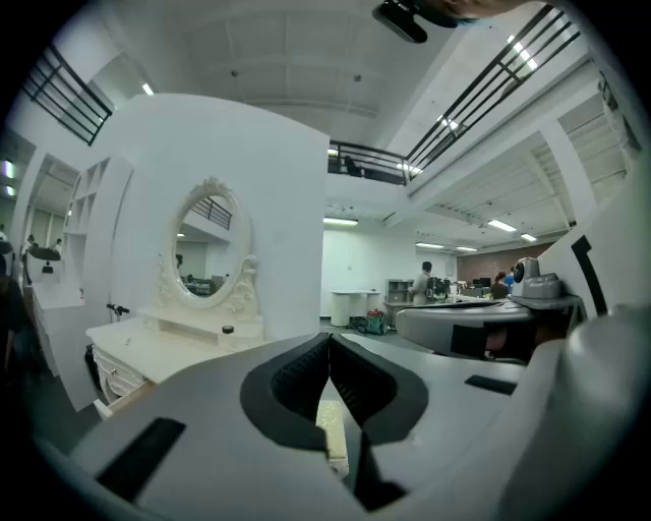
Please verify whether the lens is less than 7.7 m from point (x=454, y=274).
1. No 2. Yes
2
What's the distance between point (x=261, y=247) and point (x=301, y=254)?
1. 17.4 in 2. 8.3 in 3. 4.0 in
2
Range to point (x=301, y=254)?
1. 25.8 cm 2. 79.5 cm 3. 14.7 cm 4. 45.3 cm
2
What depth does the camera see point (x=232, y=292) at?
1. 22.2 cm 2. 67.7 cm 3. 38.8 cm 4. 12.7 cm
2
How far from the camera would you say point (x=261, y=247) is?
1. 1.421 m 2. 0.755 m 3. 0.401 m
2
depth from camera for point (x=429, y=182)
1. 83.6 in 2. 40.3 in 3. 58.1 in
1
